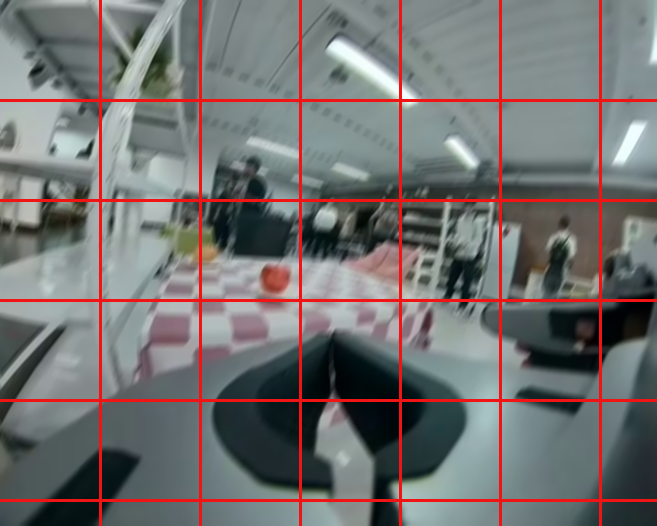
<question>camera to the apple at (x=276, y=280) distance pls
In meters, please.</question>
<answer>0.52 meters</answer>
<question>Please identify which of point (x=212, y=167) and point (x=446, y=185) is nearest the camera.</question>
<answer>point (x=212, y=167)</answer>
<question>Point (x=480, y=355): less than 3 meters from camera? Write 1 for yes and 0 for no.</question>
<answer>1</answer>
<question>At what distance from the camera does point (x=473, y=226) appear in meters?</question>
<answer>2.73 meters</answer>
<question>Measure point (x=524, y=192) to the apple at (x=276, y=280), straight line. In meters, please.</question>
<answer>5.38 meters</answer>
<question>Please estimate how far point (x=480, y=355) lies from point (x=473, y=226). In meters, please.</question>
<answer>1.91 meters</answer>
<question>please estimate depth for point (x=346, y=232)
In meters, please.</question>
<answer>5.04 meters</answer>
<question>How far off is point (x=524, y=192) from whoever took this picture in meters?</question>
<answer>3.29 meters</answer>
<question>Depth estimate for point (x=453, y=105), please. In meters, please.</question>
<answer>1.94 meters</answer>
